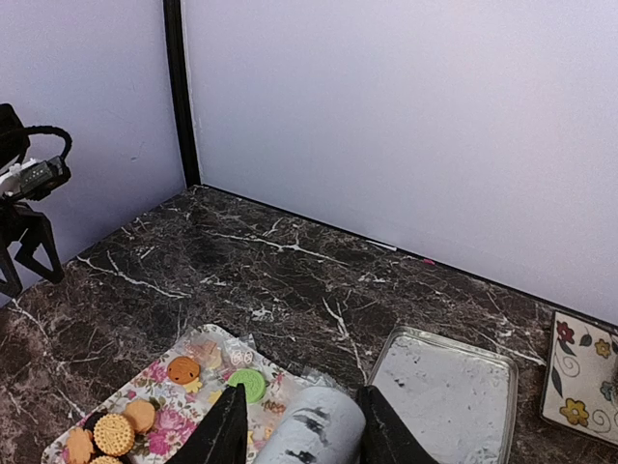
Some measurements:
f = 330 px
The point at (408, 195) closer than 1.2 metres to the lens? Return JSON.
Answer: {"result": true}
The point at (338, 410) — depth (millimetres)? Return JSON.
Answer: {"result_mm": 76}
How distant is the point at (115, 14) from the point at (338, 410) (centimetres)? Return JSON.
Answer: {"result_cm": 75.3}
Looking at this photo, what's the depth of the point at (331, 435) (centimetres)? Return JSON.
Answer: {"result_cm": 6.9}
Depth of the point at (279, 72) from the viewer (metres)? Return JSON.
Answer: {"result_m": 0.563}
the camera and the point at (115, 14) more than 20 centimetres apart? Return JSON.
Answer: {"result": true}
